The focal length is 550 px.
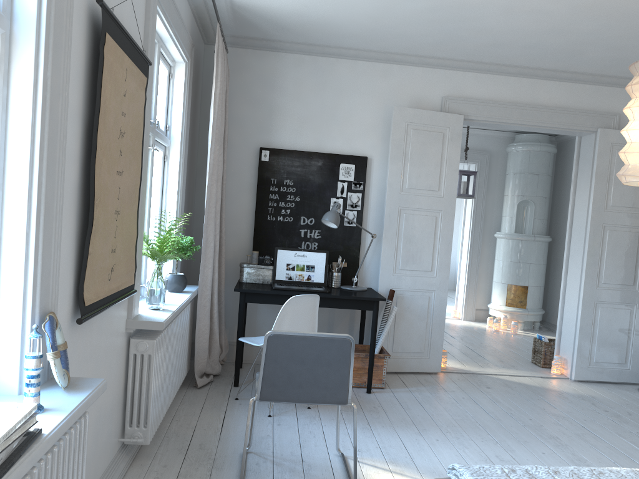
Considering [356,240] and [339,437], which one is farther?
[356,240]

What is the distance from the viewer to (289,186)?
484 centimetres

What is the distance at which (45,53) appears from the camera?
156 centimetres

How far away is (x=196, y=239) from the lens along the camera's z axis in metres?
4.86

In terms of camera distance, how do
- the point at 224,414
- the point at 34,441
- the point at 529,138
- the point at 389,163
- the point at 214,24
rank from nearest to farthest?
the point at 34,441 → the point at 224,414 → the point at 214,24 → the point at 389,163 → the point at 529,138

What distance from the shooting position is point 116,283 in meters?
2.39

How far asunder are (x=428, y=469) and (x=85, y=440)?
1944 millimetres

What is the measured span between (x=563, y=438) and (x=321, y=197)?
8.65ft

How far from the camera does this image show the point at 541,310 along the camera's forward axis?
7.80 metres

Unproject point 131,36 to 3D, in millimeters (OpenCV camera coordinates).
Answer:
(-776, -880, 2282)

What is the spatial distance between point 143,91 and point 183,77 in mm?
1392

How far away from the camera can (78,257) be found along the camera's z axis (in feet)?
6.55

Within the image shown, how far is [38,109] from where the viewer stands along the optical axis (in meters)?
1.55

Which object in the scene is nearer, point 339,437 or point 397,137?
point 339,437

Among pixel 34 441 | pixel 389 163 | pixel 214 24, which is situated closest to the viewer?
pixel 34 441

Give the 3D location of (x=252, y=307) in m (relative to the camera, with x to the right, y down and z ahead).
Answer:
(-0.60, 0.51, 4.93)

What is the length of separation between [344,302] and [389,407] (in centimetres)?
84

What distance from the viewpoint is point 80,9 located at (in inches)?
72.4

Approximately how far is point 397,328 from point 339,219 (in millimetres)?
1180

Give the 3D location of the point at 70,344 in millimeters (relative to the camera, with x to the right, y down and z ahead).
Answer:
(-888, 338, 1972)

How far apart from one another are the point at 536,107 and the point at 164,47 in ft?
10.9

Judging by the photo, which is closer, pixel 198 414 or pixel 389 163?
pixel 198 414

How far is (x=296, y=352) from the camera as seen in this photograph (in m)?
2.58
